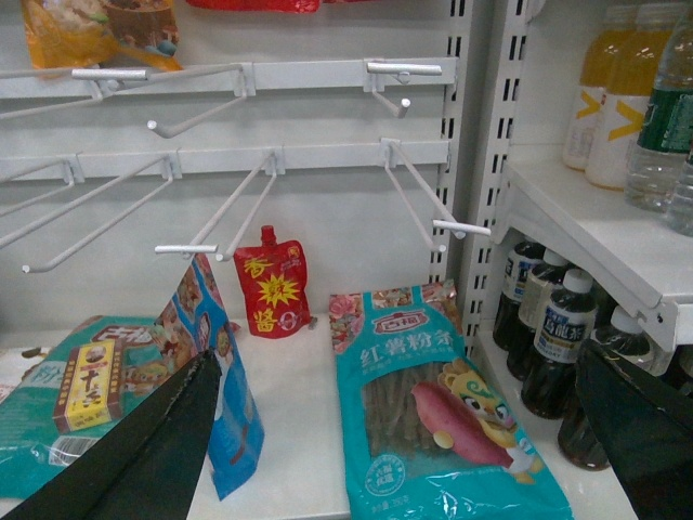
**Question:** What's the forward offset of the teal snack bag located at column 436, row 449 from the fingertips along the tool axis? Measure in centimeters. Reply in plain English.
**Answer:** Counting only the direction the gripper points, the teal snack bag located at column 436, row 449 is ahead of the jaw tips by 20.4 cm.

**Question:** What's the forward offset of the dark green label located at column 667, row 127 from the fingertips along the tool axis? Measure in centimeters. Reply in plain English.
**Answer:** Counting only the direction the gripper points, the dark green label located at column 667, row 127 is ahead of the jaw tips by 33.7 cm.

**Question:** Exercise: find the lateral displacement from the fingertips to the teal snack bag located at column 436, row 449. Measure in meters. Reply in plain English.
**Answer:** Lining my fingers up with the teal snack bag located at column 436, row 449 takes a sideways move of 0.073 m to the right.

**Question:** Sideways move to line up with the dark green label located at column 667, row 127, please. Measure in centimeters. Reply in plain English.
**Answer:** With respect to the gripper tips, the lateral displacement of the dark green label located at column 667, row 127 is 28.4 cm to the right.

